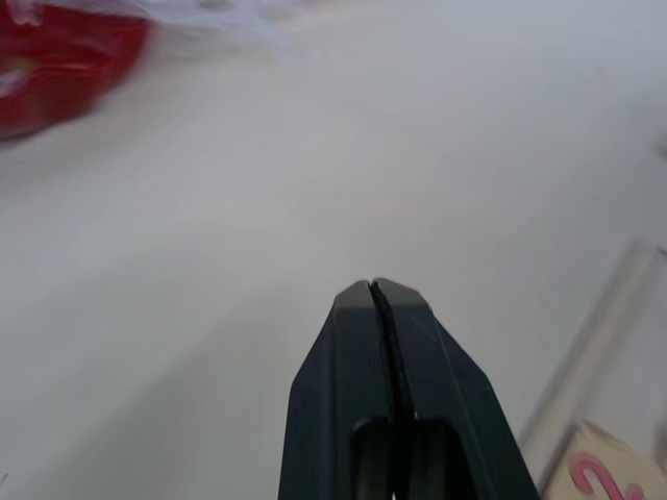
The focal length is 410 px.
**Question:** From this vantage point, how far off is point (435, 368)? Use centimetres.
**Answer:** 6.4 centimetres.

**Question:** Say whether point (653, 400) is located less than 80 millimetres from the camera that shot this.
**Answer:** No.

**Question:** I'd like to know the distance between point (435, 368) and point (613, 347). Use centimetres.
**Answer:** 14.7 centimetres.

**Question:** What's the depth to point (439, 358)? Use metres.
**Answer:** 0.065 metres.

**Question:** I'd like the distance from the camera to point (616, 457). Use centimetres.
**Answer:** 13.9 centimetres.

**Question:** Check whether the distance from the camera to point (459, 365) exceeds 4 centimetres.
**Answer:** Yes.

